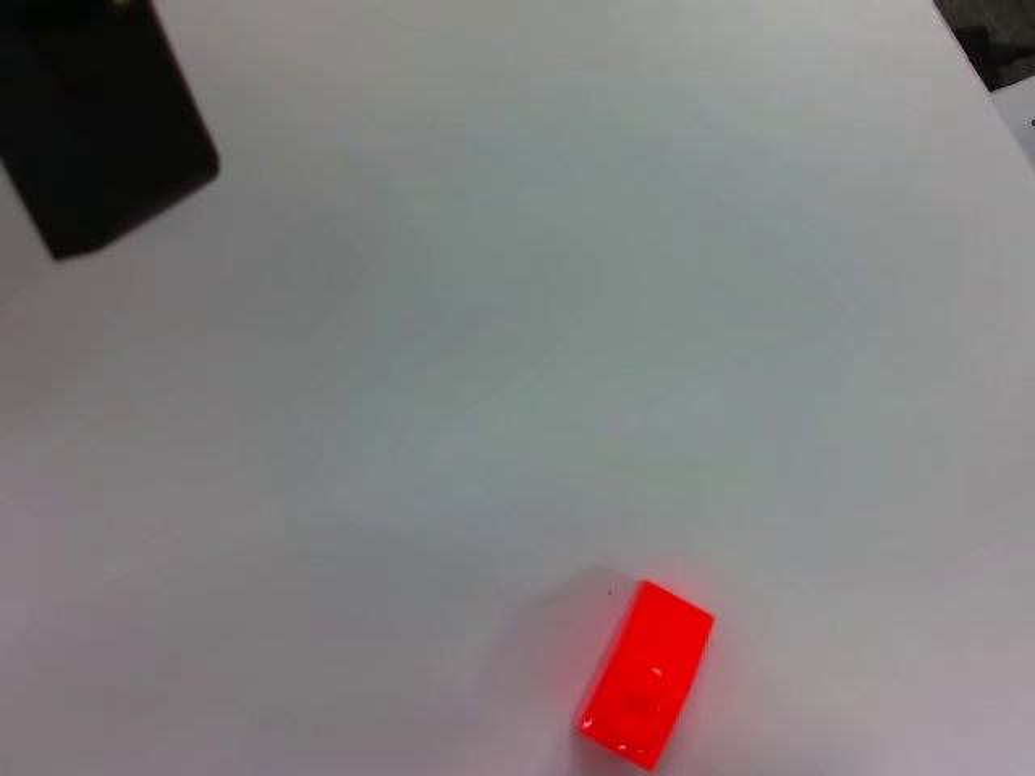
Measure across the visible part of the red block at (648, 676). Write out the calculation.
Actual span ≈ 1.6 cm
Edge pixels: (605, 656), (688, 694)
Span in the image = √((688 - 605)² + (694 - 656)²) = 91 px
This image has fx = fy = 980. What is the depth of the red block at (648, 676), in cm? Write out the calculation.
Depth = focal length × actual span / span in the image = 980 × 1.6 / 91 = 17.2 cm
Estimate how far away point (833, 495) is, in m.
0.20
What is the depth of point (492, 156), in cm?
22.0
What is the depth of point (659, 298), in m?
0.21
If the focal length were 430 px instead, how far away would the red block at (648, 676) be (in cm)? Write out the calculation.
Depth = focal length × actual span / span in the image = 430 × 1.6 / 91 = 7.6 cm
